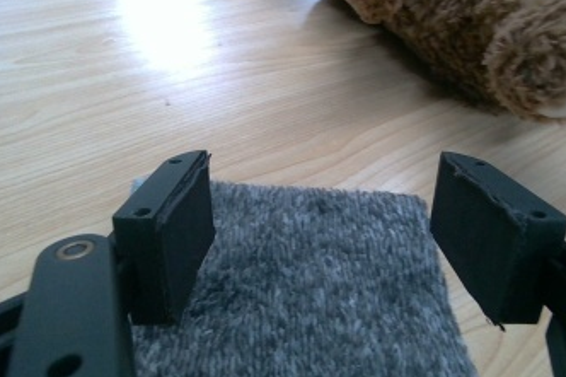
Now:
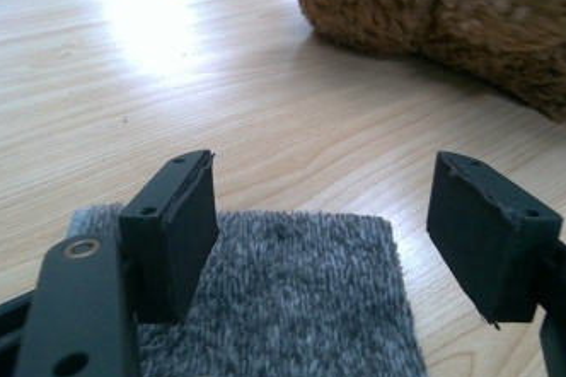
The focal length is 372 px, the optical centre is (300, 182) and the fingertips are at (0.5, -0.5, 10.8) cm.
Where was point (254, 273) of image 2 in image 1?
[300, 241]
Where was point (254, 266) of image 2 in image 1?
[300, 235]
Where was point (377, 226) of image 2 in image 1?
[413, 202]
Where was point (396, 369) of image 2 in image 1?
[432, 331]
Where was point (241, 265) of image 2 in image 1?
[288, 233]
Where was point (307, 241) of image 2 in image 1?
[346, 215]
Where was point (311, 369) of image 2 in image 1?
[354, 328]
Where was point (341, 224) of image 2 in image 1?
[379, 200]
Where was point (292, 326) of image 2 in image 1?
[335, 290]
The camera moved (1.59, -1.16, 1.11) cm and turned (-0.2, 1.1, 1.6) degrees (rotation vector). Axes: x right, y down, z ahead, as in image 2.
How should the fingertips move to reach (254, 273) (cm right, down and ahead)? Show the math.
Same point in image 1: (300, 241)
Lens distortion: small
Without the rotation = (300, 241) rotated by (0.2, -1.1, -1.6) degrees = (294, 240)
Shift in x = 294 - 254 = 40 px
Pixels from centre = 294 - 300 = -6 px
Depth = (focal length · move right - pixels from centre · move ahead) / shift = (372 · 1.59 - (-6) · 1.11) / 40 = (591.48 - (-6.66)) / 40 = 598.14 / 40 = 15.0 cm
Right of the camera = (x - centre x) · depth / focal length = (254 - 300) · 15.0 / 372 = -1.9 cm
Down from the camera = (y - centre y) · depth / focal length = (273 - 182) · 15.0 / 372 = 3.7 cm
Offset = (right, down, depth) - fingertips = (-1.9, 3.7, 15.0) - (0.5, -0.5, 10.8) = (-2.4, 4.2, 4.2) cm
If I closed now, would that point be between the fingertips? no
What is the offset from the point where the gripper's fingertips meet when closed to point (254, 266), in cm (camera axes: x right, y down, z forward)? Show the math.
Same point in image 1: (300, 235)
Lens distortion: small
Without the rotation = (300, 235) rotated by (0.2, -1.1, -1.6) degrees = (294, 234)
Shift in x = 294 - 254 = 40 px
Pixels from centre = 294 - 300 = -6 px
Depth = (focal length · move right - pixels from centre · move ahead) / shift = (372 · 1.59 - (-6) · 1.11) / 40 = (591.48 - (-6.66)) / 40 = 598.14 / 40 = 15.0 cm
Right of the camera = (x - centre x) · depth / focal length = (254 - 300) · 15.0 / 372 = -1.9 cm
Down from the camera = (y - centre y) · depth / focal length = (266 - 182) · 15.0 / 372 = 3.4 cm
Offset = (right, down, depth) - fingertips = (-1.9, 3.4, 15.0) - (0.5, -0.5, 10.8) = (-2.4, 3.9, 4.2) cm
If I closed now, would that point be between the fingertips? no
